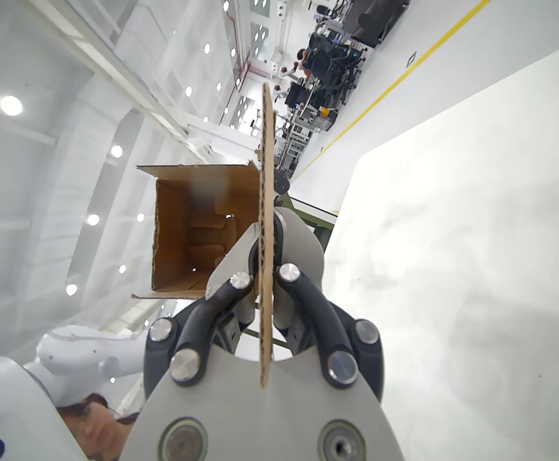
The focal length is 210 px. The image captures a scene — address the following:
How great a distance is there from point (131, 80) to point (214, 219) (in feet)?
16.469

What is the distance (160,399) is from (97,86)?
533.4 centimetres

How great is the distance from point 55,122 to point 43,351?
15.333 ft

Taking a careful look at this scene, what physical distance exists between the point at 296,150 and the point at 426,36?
4.235 metres

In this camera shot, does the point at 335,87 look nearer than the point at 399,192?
No

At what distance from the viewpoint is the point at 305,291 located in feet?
0.258

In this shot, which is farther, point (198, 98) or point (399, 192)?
point (198, 98)

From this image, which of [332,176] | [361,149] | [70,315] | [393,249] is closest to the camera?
[393,249]

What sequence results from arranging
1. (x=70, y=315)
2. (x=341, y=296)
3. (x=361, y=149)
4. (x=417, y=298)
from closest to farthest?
1. (x=417, y=298)
2. (x=341, y=296)
3. (x=361, y=149)
4. (x=70, y=315)

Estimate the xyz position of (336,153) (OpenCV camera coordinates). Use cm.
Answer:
(108.1, -112.9, 330.2)

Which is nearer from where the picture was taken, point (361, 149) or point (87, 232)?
point (361, 149)

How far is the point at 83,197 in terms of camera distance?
3914mm

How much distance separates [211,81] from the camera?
624.1 centimetres

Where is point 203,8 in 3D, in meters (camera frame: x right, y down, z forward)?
(-1.610, -5.382, 4.845)

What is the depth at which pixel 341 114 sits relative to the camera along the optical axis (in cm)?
392.0

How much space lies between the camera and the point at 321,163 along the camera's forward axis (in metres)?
3.956

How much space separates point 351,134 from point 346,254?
9.723 feet

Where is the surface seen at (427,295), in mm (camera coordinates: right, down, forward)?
(215, 98, 270)

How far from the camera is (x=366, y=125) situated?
8.434 ft

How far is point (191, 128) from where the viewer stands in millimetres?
5514

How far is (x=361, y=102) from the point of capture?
120.34 inches

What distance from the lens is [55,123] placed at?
10.668 ft

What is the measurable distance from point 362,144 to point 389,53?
4.984 ft
